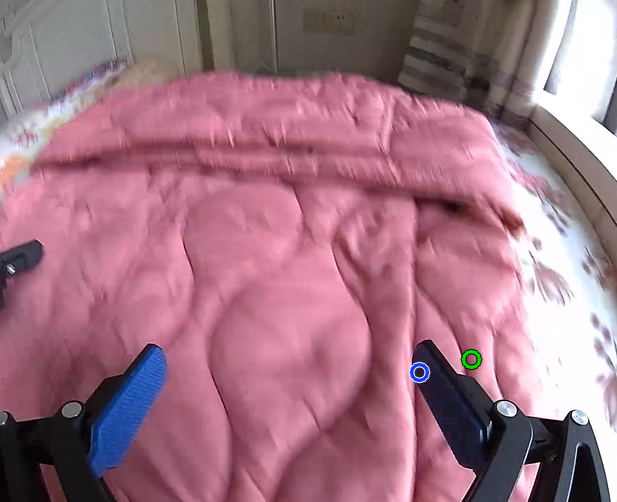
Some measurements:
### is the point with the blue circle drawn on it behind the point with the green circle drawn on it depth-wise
No

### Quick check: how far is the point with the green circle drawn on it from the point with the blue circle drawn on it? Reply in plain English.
The vector from the point with the green circle drawn on it to the point with the blue circle drawn on it has a length of 4.5 cm.

